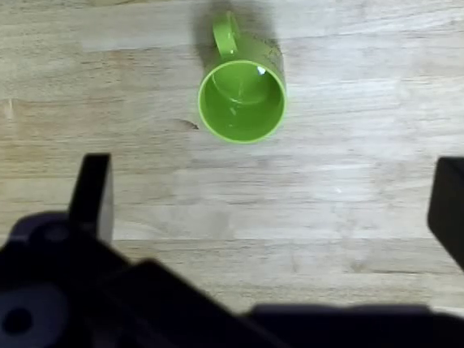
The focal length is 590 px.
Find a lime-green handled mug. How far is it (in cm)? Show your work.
Pixel: (242, 97)
Edge pixels: (233, 142), (255, 36)
Apparent span = √((255 − 233)² + (142 − 36)²) = 108 px
Physical span ≈ 11.2 cm
Depth = focal length × physical span / apparent span = 590 × 11.2 / 108 = 61.2 cm
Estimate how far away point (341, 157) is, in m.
0.676
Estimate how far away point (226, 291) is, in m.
0.779
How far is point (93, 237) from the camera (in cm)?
11.6
